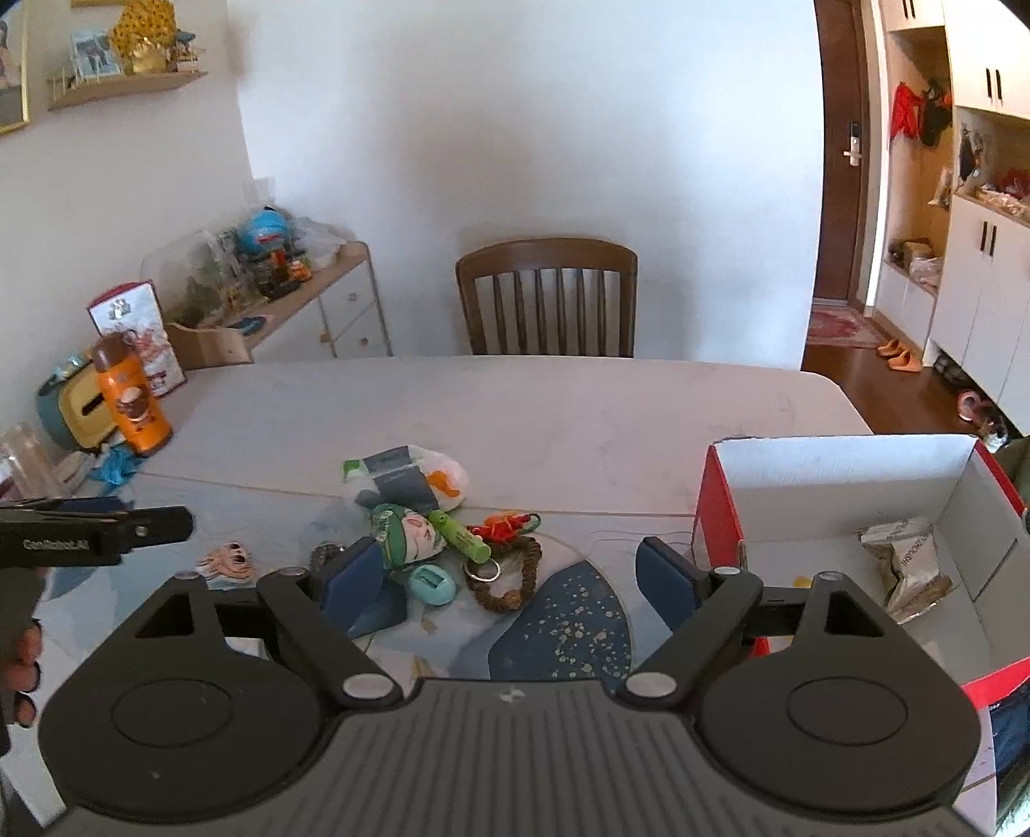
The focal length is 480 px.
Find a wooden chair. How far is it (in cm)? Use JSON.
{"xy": [548, 297], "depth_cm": 123.2}
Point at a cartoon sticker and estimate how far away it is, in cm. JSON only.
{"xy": [229, 559], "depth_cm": 38.7}
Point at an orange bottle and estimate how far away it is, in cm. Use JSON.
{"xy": [132, 400], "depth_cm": 55.2}
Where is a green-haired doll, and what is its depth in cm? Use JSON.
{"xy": [406, 535], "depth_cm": 37.8}
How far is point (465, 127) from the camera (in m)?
1.066
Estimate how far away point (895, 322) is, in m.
2.114
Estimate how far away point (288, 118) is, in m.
1.073
